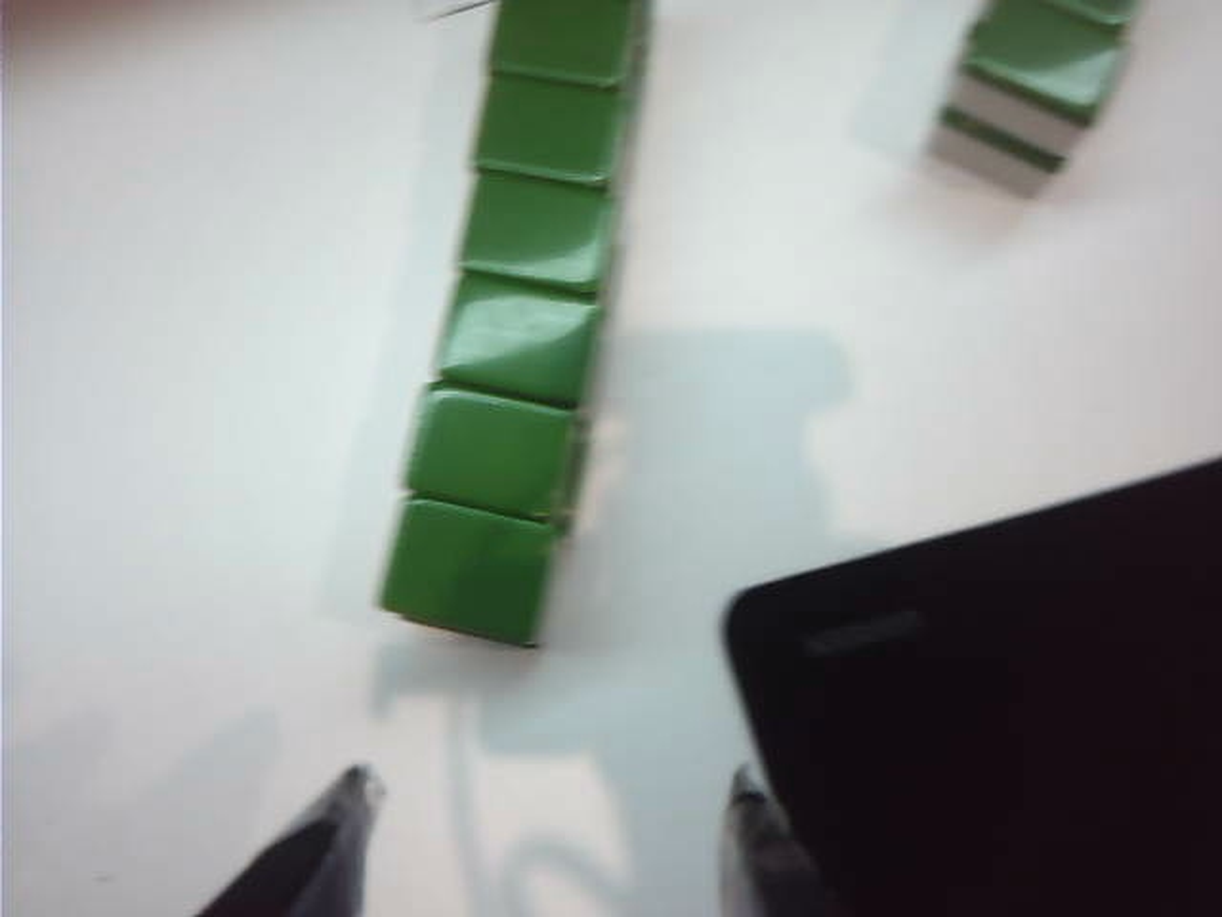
**For my lab report, what is the width of the green-topped tile located at (468,568)? Measure in mm.**
42 mm.

